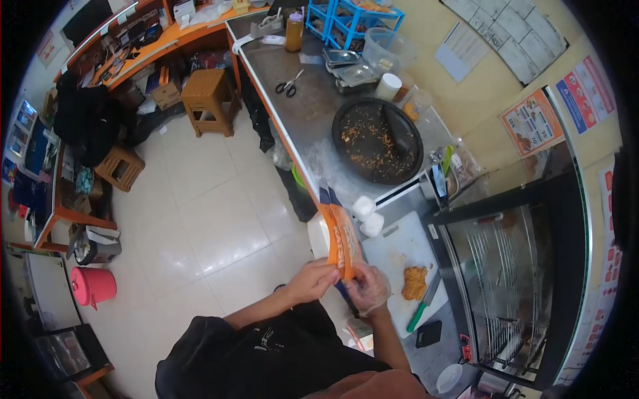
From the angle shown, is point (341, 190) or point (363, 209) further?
point (341, 190)

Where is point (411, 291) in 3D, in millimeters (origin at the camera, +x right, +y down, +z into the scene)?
(349, 339, 630)

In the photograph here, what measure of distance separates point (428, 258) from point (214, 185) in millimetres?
1537

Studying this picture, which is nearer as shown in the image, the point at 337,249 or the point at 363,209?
the point at 337,249

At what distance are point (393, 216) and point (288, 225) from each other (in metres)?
0.89

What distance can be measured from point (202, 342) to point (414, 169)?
1263mm

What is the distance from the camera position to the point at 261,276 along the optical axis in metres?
1.46

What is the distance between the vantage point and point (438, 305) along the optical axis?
649mm

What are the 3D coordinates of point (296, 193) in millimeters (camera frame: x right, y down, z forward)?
(-127, -32, 1400)

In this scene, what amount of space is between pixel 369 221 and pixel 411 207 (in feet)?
0.74

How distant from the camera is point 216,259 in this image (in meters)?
1.36

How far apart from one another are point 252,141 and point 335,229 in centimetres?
126.0

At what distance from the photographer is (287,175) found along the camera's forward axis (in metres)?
1.38

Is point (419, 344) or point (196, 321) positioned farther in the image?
point (196, 321)

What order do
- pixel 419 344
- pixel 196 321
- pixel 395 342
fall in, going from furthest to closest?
pixel 196 321 → pixel 419 344 → pixel 395 342

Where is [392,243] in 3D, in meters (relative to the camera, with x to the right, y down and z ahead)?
(0.289, 0.170, 0.714)

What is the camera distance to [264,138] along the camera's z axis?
1427 millimetres

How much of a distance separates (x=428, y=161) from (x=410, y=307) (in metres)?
0.62

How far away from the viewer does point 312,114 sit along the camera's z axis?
0.78 metres

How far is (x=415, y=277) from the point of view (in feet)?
2.10

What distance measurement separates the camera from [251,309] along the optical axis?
1.258 ft

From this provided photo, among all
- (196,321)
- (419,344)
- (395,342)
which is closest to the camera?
(395,342)

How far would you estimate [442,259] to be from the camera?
660 mm
